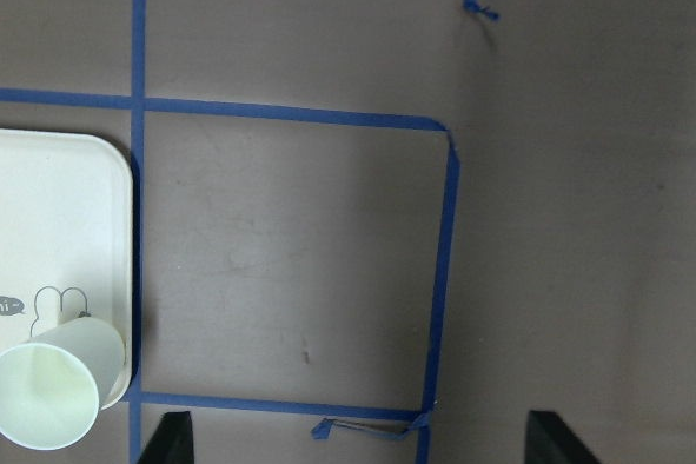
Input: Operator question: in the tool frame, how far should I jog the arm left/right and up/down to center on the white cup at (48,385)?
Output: 22.6 centimeters to the left; 9.5 centimeters down
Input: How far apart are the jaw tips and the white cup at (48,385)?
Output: About 35.0 centimeters
